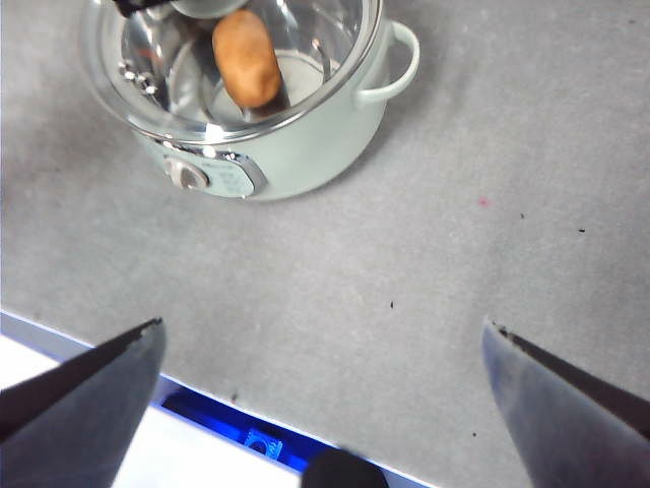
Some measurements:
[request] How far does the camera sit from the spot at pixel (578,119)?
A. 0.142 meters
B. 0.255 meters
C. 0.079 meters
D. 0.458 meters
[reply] D
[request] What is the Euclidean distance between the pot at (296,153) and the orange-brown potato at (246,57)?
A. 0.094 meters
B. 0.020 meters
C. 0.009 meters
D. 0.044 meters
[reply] A
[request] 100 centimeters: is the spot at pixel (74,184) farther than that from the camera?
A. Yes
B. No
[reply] B
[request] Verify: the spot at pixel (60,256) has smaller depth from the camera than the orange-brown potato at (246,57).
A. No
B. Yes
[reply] A
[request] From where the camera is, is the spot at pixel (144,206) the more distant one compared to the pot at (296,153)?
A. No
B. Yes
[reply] B
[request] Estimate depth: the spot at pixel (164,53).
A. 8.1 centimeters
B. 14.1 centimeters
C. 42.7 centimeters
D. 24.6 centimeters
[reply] C
